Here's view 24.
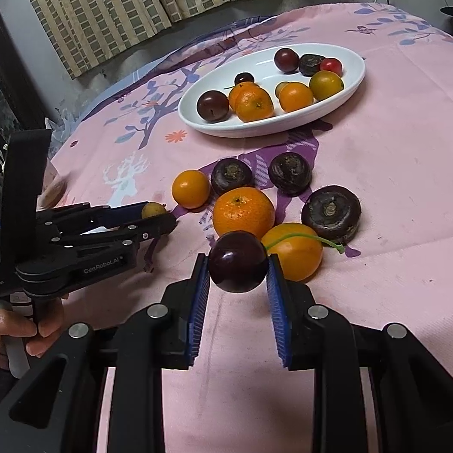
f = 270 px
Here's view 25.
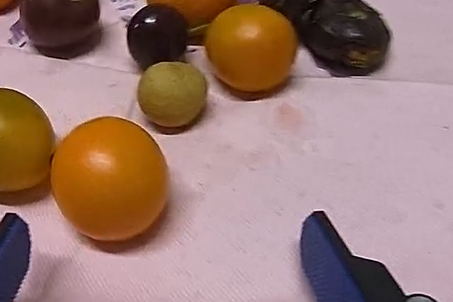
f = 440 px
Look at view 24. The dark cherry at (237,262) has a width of 27 mm.
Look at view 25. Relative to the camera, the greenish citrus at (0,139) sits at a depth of 137 mm.
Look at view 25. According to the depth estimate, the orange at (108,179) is 124 mm from the camera.
